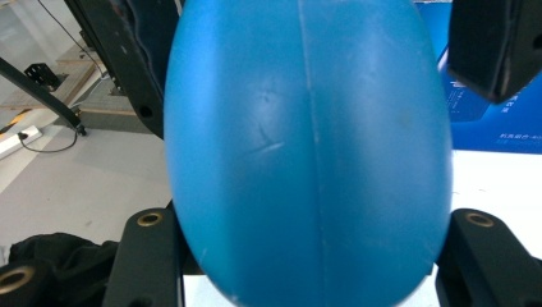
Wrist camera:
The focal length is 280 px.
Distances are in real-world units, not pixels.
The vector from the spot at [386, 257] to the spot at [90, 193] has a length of 134.4 cm.
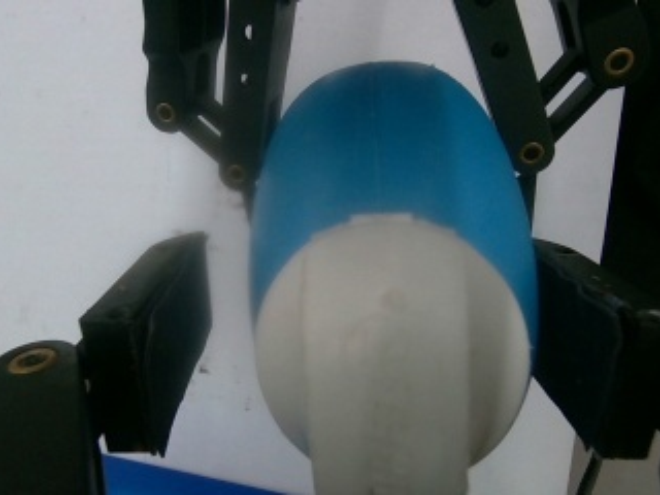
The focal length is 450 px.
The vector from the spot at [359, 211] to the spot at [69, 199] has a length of 34.5 cm.
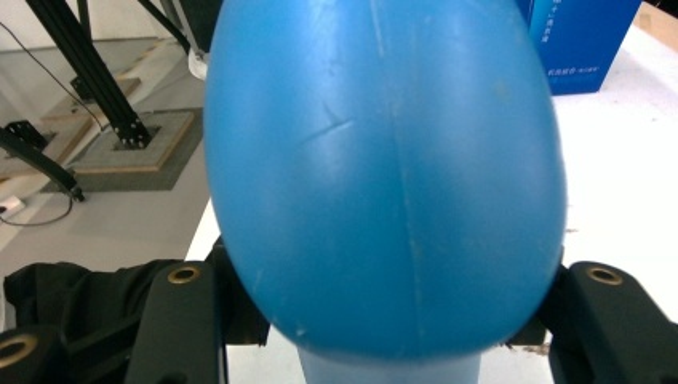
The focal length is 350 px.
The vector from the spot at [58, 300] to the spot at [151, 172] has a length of 121.8 cm.
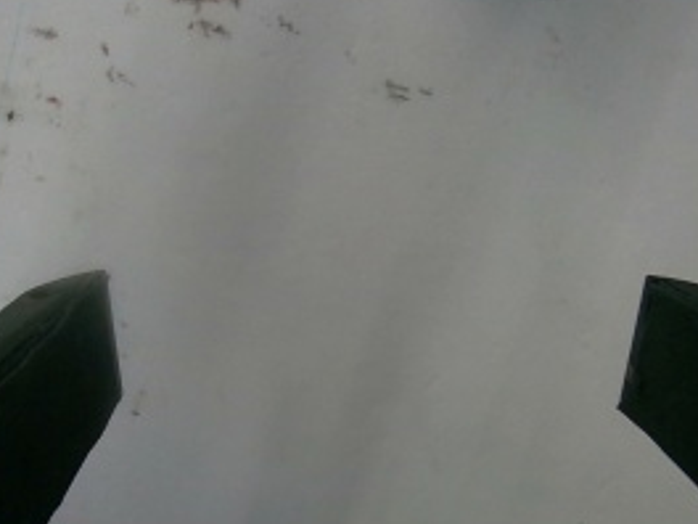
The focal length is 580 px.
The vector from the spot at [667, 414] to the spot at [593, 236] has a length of 12.3 cm.
